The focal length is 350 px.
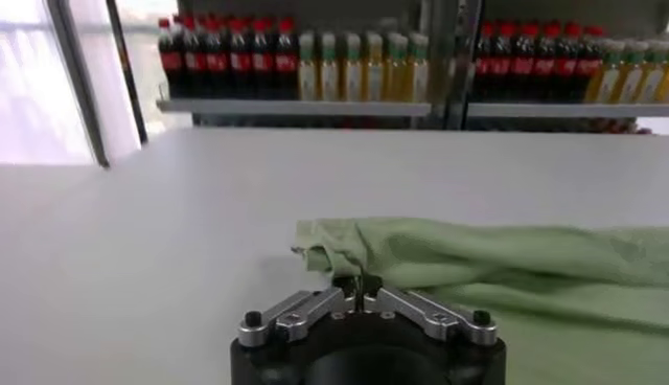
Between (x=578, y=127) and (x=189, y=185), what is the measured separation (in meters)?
1.518

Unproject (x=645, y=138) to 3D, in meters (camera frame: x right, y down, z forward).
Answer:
(0.562, -0.107, 0.617)

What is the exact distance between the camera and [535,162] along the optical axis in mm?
512

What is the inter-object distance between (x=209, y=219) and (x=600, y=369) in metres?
0.344

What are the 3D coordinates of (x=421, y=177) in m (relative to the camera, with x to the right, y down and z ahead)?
(0.117, -0.028, 0.462)

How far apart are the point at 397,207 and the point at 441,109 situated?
772 mm

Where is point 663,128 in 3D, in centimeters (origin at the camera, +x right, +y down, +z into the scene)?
(155.1, -32.9, 161.6)

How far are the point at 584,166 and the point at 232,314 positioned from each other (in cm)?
52.7

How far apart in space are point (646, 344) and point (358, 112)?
3.228ft

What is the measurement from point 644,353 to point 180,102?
1.189 meters

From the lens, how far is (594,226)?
36.4cm

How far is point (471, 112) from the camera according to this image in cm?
113.1

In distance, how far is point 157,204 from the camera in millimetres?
387

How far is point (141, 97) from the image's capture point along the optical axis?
1.696 metres

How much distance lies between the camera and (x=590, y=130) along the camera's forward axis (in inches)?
53.56

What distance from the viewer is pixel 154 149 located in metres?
0.532

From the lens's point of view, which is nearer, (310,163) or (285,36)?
(310,163)

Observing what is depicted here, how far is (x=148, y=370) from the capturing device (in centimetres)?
21.1

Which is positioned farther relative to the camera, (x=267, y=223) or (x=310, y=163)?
(x=310, y=163)

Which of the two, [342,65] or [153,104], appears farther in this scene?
[153,104]

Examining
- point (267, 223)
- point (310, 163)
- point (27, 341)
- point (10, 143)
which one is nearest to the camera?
point (27, 341)

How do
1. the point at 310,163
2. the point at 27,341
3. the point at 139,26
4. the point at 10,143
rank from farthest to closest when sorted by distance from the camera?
the point at 10,143 > the point at 139,26 > the point at 310,163 > the point at 27,341

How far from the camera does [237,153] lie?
526 millimetres
